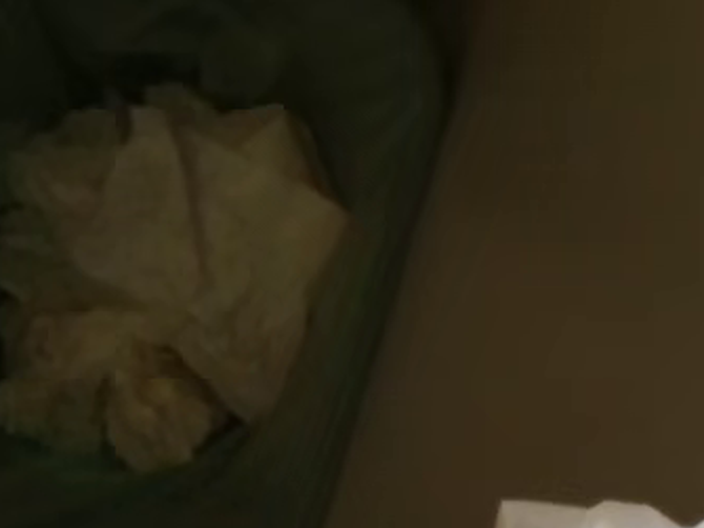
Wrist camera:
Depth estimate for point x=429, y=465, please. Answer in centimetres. 49
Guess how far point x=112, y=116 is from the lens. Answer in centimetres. 77
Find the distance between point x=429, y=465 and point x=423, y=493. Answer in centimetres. 1
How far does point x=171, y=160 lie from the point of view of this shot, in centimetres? 76
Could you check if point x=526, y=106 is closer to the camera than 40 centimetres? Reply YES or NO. NO
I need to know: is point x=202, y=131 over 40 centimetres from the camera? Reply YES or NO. YES
